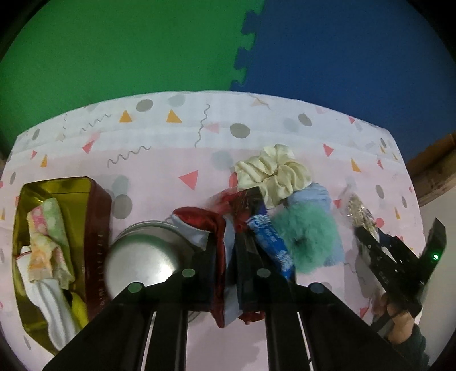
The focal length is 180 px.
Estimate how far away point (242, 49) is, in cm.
22.3
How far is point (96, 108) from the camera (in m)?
0.243
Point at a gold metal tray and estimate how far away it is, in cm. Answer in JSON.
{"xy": [84, 204], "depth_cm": 14.1}
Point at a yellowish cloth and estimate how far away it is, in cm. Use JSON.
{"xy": [274, 170], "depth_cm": 20.6}
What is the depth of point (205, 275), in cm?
7.7
